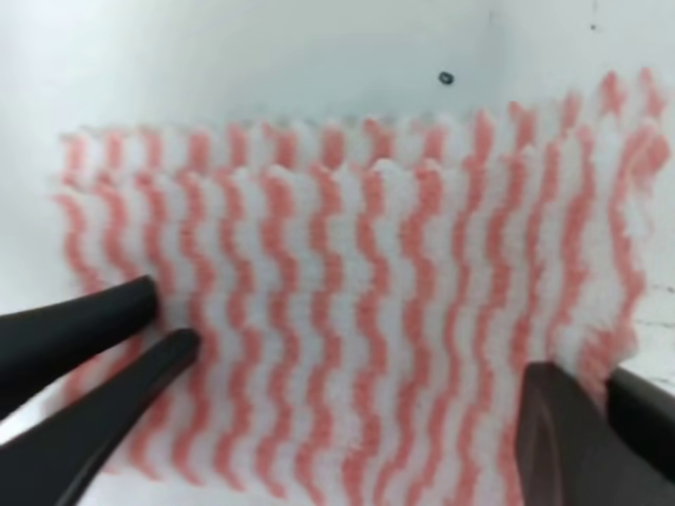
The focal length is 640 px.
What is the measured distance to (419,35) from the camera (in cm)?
15.2
